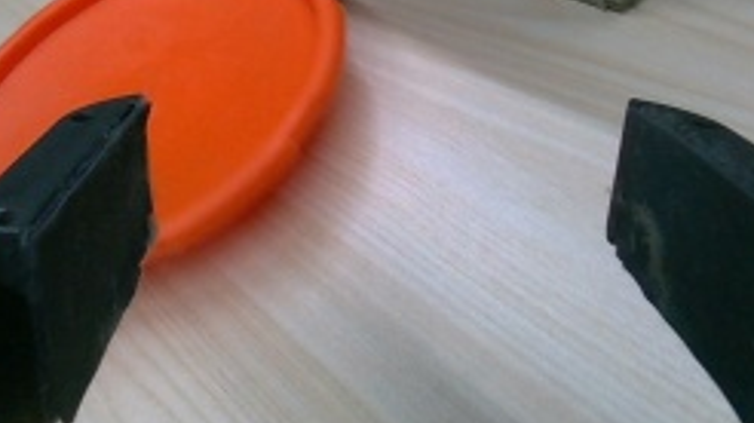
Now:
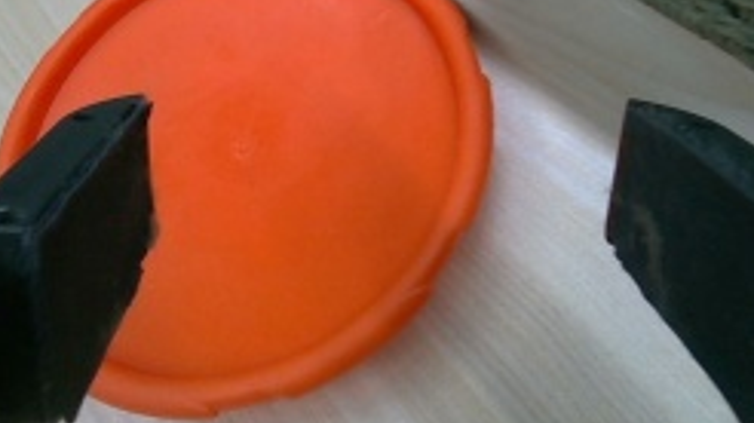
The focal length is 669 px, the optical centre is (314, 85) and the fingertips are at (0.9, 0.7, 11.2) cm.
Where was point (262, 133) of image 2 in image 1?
[170, 101]
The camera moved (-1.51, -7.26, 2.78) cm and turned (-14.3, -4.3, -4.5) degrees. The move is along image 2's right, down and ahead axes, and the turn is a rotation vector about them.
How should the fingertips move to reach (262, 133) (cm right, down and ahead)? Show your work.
Same point in image 1: (170, 101)
Lens distortion: small
Without the rotation = (170, 101) rotated by (14.3, 4.3, 4.5) degrees = (225, -77)
Parallax in y = -77 - 133 = -210 px
Pixels from centre = -77 - 85 = -162 px
Depth = (focal length * move down - pixels from centre * move ahead) / parallax = (669 * (-7.26) - (-162) * 2.78) / (-210) = (-4856.94 - (-450.36)) / (-210) = -4406.58 / (-210) = 21.0 cm
Right of the camera = (x - centre x) * depth / focal length = (262 - 314) * 21.0 / 669 = -1.6 cm
Down from the camera = (y - centre y) * depth / focal length = (133 - 85) * 21.0 / 669 = 1.5 cm
Offset = (right, down, depth) - fingertips = (-1.6, 1.5, 21.0) - (0.9, 0.7, 11.2) = (-2.5, 0.8, 9.8) cm
Would closing now pinch that exact spot? no
